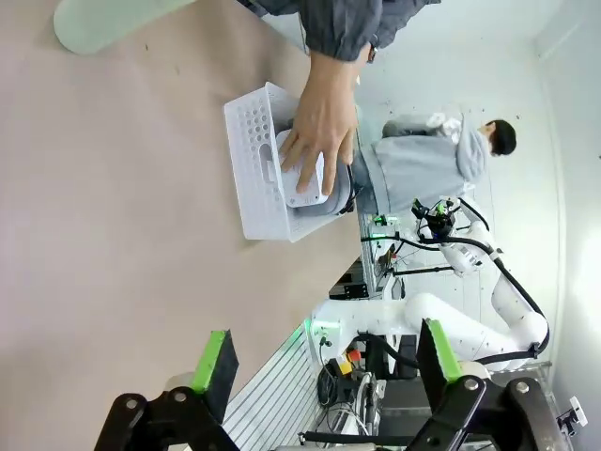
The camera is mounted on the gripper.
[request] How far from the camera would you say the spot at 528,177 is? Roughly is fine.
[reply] about 2.9 m
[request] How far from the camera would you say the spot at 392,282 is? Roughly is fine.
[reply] about 2.4 m
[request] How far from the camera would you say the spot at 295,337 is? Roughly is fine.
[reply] about 0.9 m
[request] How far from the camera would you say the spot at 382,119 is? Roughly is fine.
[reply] about 3.5 m
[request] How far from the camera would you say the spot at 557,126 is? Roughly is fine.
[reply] about 2.6 m
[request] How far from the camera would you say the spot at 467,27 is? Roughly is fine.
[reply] about 2.6 m
